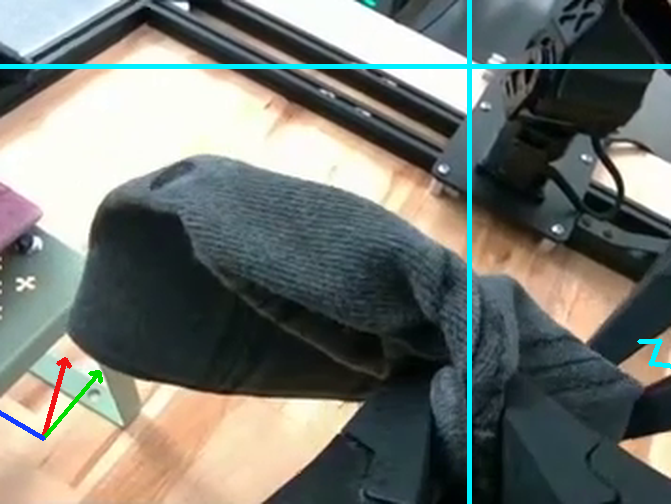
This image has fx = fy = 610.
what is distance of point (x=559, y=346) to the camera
~12.2 centimetres
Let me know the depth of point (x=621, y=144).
~61.6 centimetres
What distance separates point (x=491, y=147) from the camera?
~52.2 centimetres
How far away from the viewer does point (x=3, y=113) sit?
~49.3 centimetres
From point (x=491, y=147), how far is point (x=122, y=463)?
~37.3 centimetres
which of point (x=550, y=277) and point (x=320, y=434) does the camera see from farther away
point (x=550, y=277)
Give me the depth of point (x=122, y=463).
~35.1 centimetres
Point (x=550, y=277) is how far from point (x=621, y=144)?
~21.8 centimetres
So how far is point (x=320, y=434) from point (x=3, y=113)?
~34.6 centimetres
